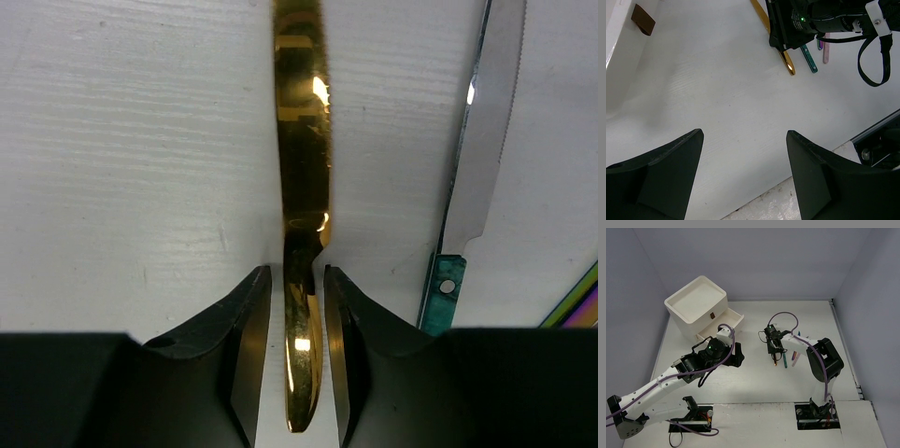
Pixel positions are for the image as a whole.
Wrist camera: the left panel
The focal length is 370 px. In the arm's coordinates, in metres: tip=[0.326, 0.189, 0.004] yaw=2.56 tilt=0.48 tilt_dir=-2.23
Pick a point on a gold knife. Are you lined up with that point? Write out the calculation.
Gold knife: pixel (302, 169)
Where the gripper would land: (295, 274)
Error right in the image ≈ 0.004 m
Error up in the image ≈ 0.043 m
Image right, in the arm's axes = (cos(yaw), sin(yaw)) = (cos(2.56), sin(2.56)) = (-0.836, 0.549)
Image up, in the arm's axes = (-sin(yaw), cos(yaw)) = (-0.549, -0.836)
Move = error right × image right + error up × image up = 0.004 × (-0.836, 0.549) + 0.043 × (-0.549, -0.836) = (-0.027, -0.034) m
Target = tip + move = (0.326, 0.189) + (-0.027, -0.034) = (0.299, 0.155) m
Length of the move = √((-0.027)² + (-0.034)²) = 0.043 m
Lined up (within 0.02 m)? 0.043 ≥ 0.02, so no
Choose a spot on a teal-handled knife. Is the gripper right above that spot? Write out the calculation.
Teal-handled knife: pixel (481, 140)
Where the gripper would land: (295, 274)
Error right in the image ≈ 0.069 m
Error up in the image ≈ 0.052 m
Image right, in the arm's axes = (cos(yaw), sin(yaw)) = (cos(2.56), sin(2.56)) = (-0.836, 0.549)
Image up, in the arm's axes = (-sin(yaw), cos(yaw)) = (-0.549, -0.836)
Move = error right × image right + error up × image up = 0.069 × (-0.836, 0.549) + 0.052 × (-0.549, -0.836) = (-0.086, -0.006) m
Target = tip + move = (0.326, 0.189) + (-0.086, -0.006) = (0.240, 0.183) m
Length of the move = √((-0.086)² + (-0.006)²) = 0.086 m
Lined up (within 0.02 m)? 0.086 ≥ 0.02, so no
